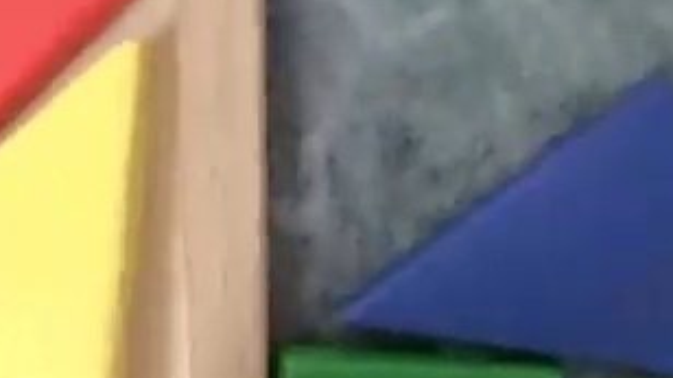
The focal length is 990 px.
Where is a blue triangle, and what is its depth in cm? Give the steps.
Pixel: (626, 252)
Opposite edges: (604, 360), (647, 78)
Span in pixels = sqrt((647 - 604)**2 + (360 - 78)**2) = 285 px
Actual span ~ 3.3 cm
Depth = focal length * actual span / span in pixels = 990 * 3.3 / 285 = 11.5 cm
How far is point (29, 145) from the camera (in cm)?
12.1
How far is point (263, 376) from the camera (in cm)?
12.3
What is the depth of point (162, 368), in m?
0.131
